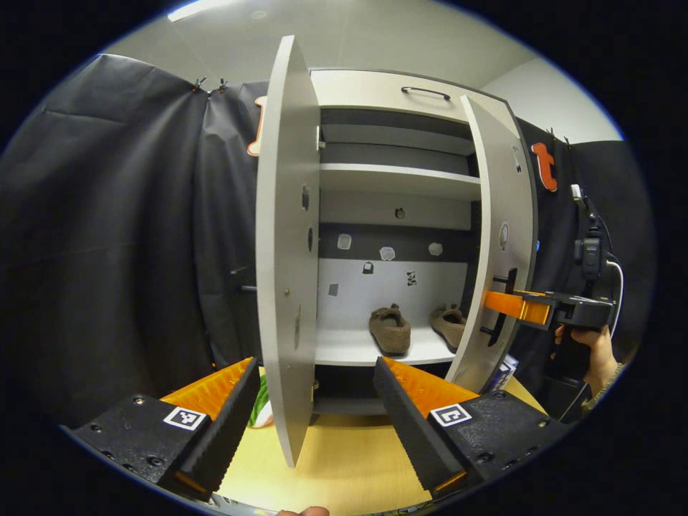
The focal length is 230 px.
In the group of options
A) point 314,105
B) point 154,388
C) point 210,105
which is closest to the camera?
point 314,105

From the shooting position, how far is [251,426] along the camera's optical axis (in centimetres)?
47.7

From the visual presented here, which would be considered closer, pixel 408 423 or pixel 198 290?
pixel 408 423

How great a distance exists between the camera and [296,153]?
0.22 metres

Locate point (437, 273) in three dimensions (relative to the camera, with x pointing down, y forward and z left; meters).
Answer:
(0.054, 0.695, -0.303)

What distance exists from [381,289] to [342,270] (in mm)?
138

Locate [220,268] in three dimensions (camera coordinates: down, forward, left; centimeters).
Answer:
(3.8, 68.4, 41.0)

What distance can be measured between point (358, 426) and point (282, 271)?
677 mm

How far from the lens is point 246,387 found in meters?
0.10

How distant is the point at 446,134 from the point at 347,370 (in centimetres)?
83.9

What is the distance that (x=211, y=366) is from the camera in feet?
2.28

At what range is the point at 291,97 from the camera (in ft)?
0.57

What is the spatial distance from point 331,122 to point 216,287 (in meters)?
0.67

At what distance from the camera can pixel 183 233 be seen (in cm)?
61.0

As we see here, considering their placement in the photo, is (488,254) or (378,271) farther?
(378,271)

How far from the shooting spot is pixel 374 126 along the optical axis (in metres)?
0.49

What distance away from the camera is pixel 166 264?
544 mm
